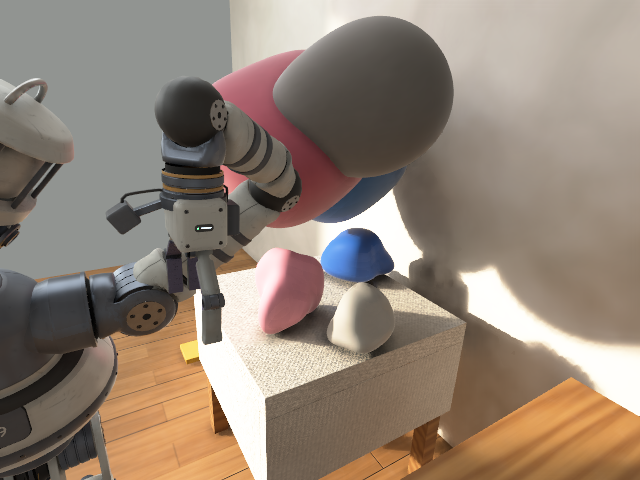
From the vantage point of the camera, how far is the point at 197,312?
1462 mm

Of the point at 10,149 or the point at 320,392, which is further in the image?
the point at 320,392

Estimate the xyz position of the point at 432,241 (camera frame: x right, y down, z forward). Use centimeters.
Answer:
(45.2, 0.6, 154.4)

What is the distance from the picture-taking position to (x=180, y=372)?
200.1 centimetres

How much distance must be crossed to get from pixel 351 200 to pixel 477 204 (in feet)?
1.45

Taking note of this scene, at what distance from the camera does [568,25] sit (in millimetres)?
1013

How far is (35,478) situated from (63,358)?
1.036ft

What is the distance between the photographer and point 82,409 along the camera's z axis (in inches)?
24.85

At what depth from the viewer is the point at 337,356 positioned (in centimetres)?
105.2

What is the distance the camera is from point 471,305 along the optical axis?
142.4cm

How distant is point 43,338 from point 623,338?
1283 mm

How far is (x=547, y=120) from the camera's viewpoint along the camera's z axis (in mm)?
1095

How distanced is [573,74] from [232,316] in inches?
46.88

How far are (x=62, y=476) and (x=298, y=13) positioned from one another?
227.3 cm

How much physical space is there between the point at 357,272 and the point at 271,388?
609 mm

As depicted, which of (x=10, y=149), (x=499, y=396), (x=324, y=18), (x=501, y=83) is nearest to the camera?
(x=10, y=149)

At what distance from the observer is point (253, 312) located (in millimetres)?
1252

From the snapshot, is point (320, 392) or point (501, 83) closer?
point (320, 392)

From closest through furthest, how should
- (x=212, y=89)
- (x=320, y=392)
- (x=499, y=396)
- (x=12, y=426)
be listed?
(x=212, y=89) < (x=12, y=426) < (x=320, y=392) < (x=499, y=396)

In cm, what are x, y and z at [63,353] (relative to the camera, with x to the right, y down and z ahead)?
(-38.6, 17.1, 57.7)

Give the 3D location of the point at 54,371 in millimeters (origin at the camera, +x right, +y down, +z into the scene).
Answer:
(-405, 200, 585)

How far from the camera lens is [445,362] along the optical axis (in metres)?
1.25

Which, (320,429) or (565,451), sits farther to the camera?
(320,429)
